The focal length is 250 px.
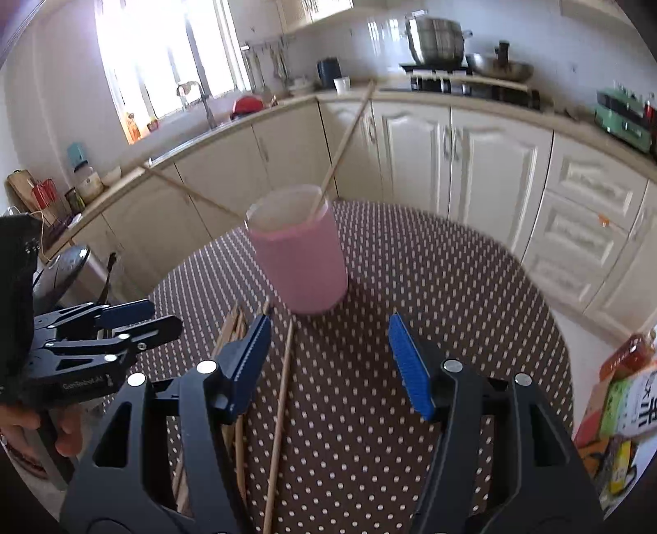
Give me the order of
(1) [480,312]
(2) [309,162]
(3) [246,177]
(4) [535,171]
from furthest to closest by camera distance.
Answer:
(2) [309,162], (3) [246,177], (4) [535,171], (1) [480,312]

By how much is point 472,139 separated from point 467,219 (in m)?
0.367

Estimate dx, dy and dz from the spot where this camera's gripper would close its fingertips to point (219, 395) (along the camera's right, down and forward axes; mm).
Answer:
(-36, 9, -63)

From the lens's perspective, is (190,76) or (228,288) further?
(190,76)

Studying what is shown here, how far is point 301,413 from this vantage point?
0.189 metres

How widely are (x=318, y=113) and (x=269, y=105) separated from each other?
29.7 centimetres

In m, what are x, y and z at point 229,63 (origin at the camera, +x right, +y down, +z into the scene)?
(-0.726, -1.397, 1.349)

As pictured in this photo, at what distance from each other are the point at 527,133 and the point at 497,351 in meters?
0.798

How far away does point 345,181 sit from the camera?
1.540 m

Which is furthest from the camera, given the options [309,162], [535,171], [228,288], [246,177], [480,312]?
[309,162]

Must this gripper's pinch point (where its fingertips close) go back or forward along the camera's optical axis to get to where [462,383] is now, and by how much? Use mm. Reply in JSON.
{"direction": "back", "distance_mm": 65}

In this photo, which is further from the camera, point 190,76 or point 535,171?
point 190,76

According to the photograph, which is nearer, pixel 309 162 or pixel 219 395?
pixel 219 395

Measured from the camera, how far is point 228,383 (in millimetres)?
71

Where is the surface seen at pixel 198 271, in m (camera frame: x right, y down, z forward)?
(-0.207, 0.027, 0.366)

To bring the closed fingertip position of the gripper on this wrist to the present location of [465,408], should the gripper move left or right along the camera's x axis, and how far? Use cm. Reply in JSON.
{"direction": "right", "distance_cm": 3.8}

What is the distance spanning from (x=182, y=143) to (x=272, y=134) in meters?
0.685

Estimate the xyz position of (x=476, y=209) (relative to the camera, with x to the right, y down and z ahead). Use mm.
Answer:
(625, -191, 927)

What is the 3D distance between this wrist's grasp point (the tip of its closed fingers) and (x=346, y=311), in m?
0.137

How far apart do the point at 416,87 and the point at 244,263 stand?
1.148 m

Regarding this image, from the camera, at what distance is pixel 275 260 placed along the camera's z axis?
216mm

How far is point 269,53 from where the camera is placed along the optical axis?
4.614ft

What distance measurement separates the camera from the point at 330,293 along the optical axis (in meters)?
0.260

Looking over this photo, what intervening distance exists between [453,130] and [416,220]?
71.3 centimetres

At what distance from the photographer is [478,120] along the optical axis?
2.279 feet

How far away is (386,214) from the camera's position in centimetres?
37.8

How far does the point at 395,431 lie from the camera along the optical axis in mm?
162
